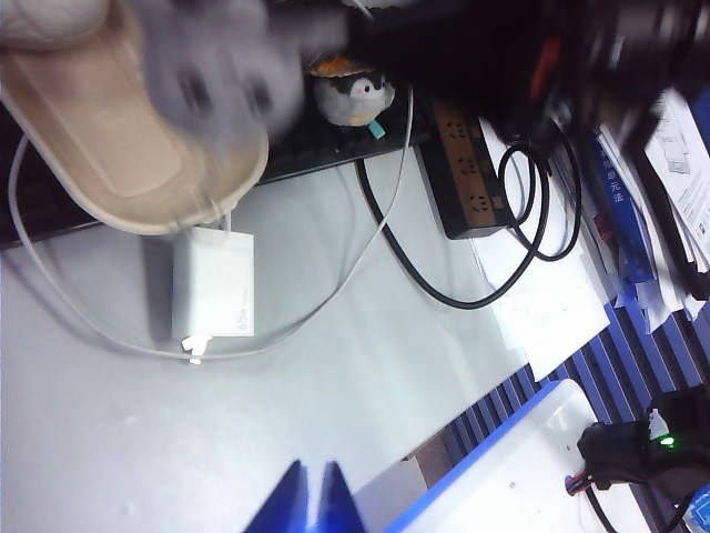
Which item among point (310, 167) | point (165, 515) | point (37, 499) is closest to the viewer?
point (37, 499)

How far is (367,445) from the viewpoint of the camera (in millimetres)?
385

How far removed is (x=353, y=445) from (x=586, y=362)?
85.1cm

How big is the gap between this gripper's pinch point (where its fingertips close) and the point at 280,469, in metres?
0.264

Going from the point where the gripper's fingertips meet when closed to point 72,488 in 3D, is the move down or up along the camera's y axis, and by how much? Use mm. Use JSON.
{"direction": "down", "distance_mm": 76}

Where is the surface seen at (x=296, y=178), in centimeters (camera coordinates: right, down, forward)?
(-5.7, -7.5, 42.1)

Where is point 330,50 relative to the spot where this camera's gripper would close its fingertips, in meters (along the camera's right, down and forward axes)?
(-0.004, -0.122, 0.101)

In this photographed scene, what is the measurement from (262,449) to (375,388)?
0.356 ft

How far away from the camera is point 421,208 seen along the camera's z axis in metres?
0.515

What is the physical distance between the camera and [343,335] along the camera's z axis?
402 millimetres

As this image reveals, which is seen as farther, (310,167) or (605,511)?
(605,511)

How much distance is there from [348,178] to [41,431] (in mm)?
302

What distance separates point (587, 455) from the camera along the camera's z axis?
534 mm

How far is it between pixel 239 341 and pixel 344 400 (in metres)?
0.095

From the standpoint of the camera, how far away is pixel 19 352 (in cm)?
26.4

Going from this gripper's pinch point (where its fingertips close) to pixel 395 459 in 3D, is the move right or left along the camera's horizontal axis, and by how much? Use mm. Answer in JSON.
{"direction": "right", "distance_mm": 34}

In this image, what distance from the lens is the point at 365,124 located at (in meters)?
0.412

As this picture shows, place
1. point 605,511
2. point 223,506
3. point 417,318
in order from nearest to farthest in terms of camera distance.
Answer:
point 223,506 < point 417,318 < point 605,511

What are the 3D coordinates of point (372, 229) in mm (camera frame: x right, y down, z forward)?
(7, -35, 460)

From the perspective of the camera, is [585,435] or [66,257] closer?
[66,257]

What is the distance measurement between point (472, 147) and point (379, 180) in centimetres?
12.6

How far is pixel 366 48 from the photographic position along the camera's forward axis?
0.649ft

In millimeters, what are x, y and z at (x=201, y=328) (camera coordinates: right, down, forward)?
(-96, 35, 297)

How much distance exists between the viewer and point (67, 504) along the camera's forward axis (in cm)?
25.8

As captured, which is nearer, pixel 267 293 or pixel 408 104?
pixel 267 293

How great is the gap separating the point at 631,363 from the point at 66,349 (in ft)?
3.323

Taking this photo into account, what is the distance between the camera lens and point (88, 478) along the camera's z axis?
267 mm
